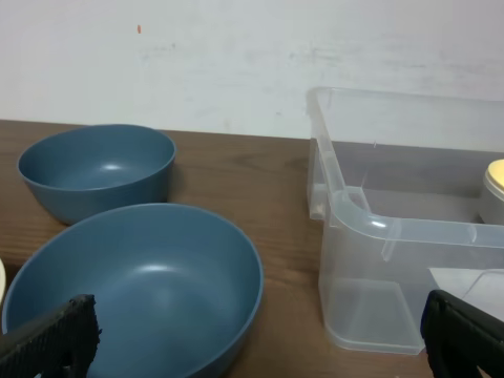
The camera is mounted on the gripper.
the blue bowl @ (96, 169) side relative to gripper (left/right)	left
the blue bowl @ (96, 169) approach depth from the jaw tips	0.355 m
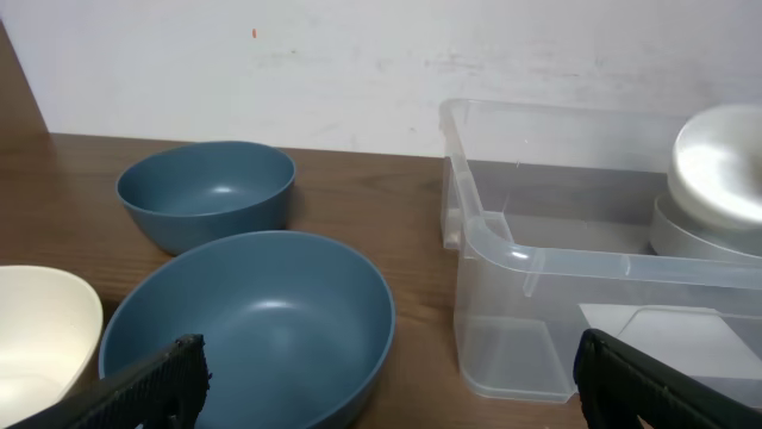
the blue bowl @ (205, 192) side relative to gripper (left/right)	left
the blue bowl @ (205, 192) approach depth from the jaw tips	0.356 m
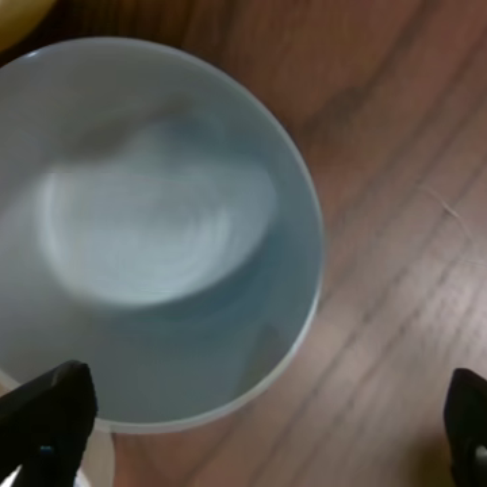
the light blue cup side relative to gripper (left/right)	left
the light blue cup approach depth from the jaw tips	0.090 m
